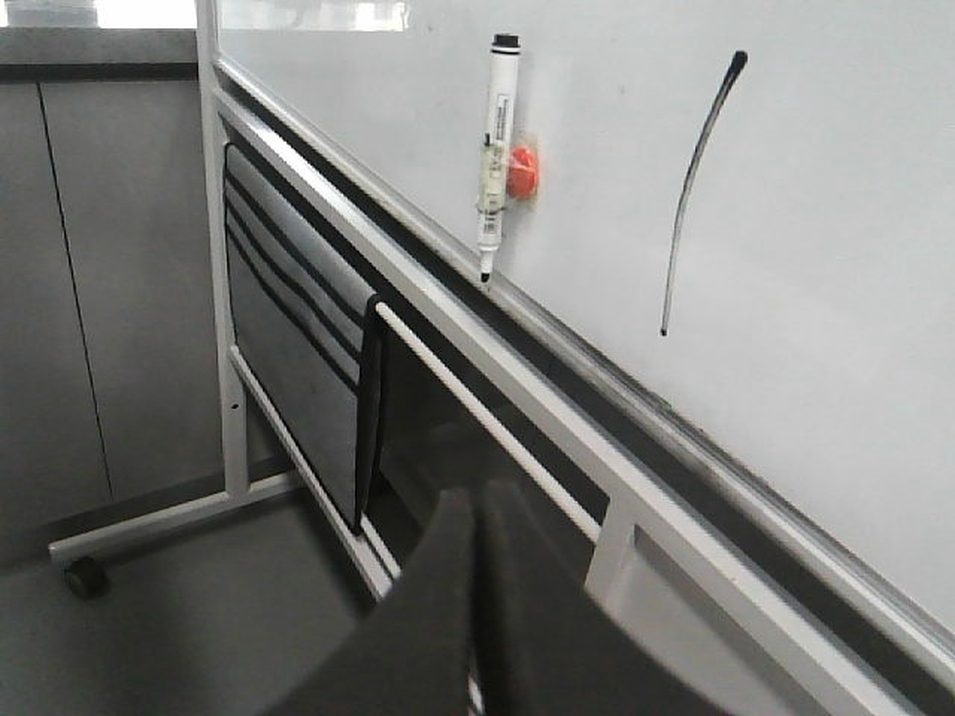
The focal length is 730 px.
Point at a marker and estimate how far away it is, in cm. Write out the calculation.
Pixel: (505, 48)
Endpoints: (483, 281), (507, 34)
Span in the image = √((507 - 483)² + (281 - 34)²) = 248 px
Physical span ≈ 13.8 cm
Depth = focal length · physical span / span in the image = 730 · 13.8 / 248 = 40.6 cm
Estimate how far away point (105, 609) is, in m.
1.235
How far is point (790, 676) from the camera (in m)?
0.350
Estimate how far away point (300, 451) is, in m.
0.937
